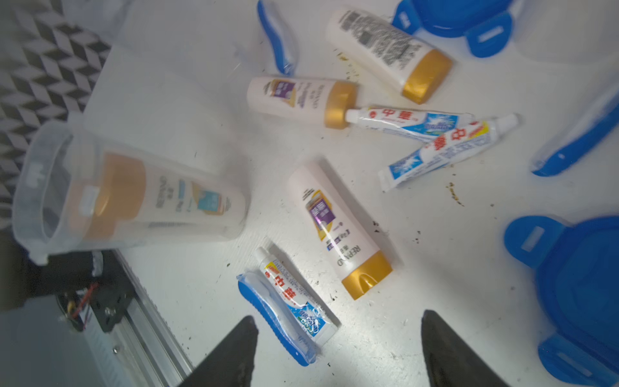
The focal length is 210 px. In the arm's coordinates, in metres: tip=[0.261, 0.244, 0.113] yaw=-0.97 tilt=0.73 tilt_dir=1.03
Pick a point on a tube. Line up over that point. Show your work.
Tube: pixel (294, 294)
Going straight down, the gripper lands at: (363, 292)
Error right in the picture ≈ -0.066 m
Error up in the picture ≈ -0.009 m
Picture right, in the arm's axes = (cos(yaw), sin(yaw)) = (cos(-0.97), sin(-0.97)) = (0.565, -0.825)
Picture up, in the arm's axes = (-sin(yaw), cos(yaw)) = (0.825, 0.565)
Move = error right × picture right + error up × picture up = -0.066 × (0.565, -0.825) + (-0.009) × (0.825, 0.565) = (-0.045, 0.049) m
New position = tip + move = (0.261, 0.244) + (-0.045, 0.049) = (0.216, 0.293) m
Length of the move = √((-0.045)² + 0.049²) = 0.067 m
Already lined up (within 0.02 m)? 0.067 ≥ 0.02, so no
